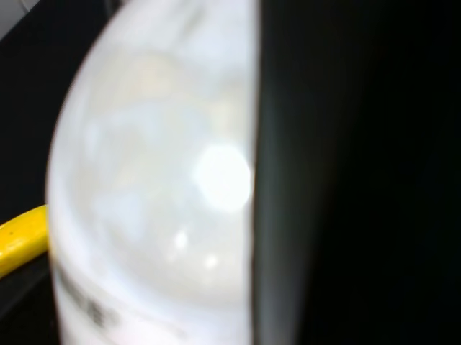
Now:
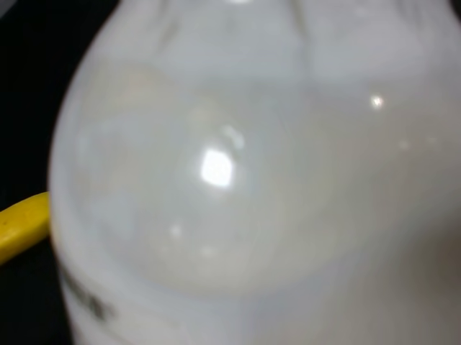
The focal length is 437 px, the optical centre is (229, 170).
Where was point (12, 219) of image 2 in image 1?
[18, 228]
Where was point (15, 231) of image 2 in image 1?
[20, 240]
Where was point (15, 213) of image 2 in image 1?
[21, 223]
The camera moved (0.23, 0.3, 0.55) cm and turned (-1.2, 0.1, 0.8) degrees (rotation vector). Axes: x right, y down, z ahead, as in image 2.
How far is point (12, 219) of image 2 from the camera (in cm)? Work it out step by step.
In image 1: (18, 228)
Lens distortion: small
Corrected for the turn = (18, 228) rotated by (1.2, -0.1, -0.8) degrees = (18, 222)
Disparity in x = 18 - 12 = 6 px, too small to triangulate
Depth ~ 33.8 cm
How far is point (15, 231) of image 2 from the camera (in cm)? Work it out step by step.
In image 1: (20, 240)
Lens distortion: small
Corrected for the turn = (20, 240) rotated by (1.2, -0.1, -0.8) degrees = (21, 234)
Disparity in x = 21 - 15 = 6 px, too small to triangulate
Depth ~ 33.5 cm
